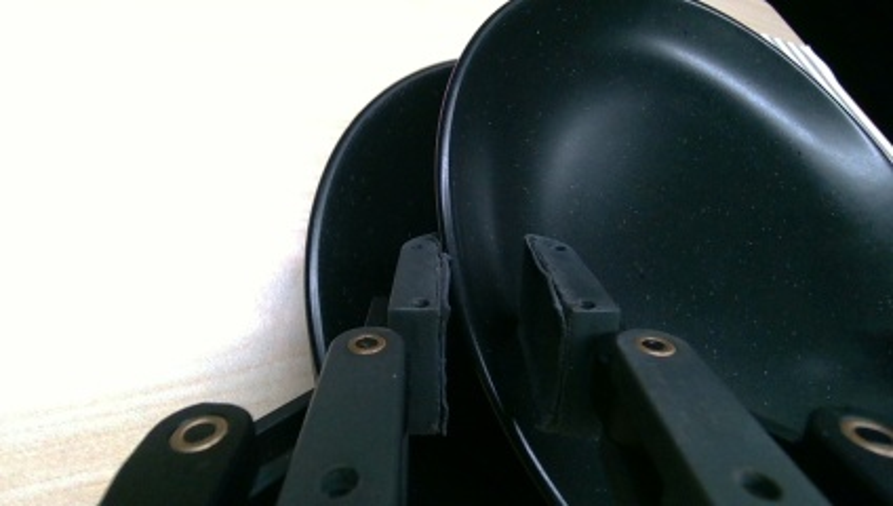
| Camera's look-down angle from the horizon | 53° |
